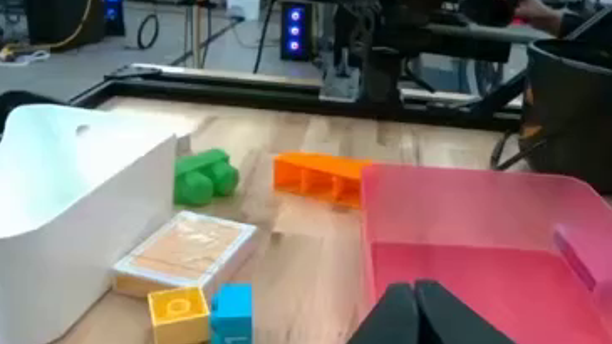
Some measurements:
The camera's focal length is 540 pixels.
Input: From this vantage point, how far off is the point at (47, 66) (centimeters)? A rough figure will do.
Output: 375
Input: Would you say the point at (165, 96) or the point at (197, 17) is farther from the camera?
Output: point at (197, 17)
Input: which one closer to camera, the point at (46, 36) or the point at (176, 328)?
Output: point at (176, 328)
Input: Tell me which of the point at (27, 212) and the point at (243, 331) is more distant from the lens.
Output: point at (27, 212)
